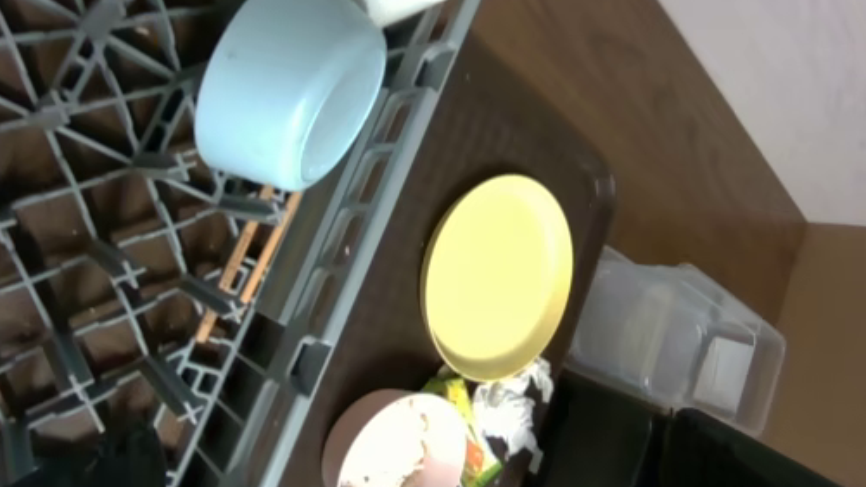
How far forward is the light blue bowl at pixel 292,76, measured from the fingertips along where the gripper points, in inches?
Estimated 7.3 inches.
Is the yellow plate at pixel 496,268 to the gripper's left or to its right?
It's right for the yellow plate at pixel 496,268.
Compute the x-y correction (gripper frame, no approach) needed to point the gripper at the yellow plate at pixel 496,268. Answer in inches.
Move 3.2 inches to the right and 6.8 inches down.
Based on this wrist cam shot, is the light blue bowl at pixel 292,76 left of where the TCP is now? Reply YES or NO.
YES
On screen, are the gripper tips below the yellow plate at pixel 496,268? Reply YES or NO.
YES.
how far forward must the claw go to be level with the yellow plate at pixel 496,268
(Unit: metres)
0.379 metres more.
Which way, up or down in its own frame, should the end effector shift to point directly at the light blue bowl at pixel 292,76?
It's up in the gripper's frame.
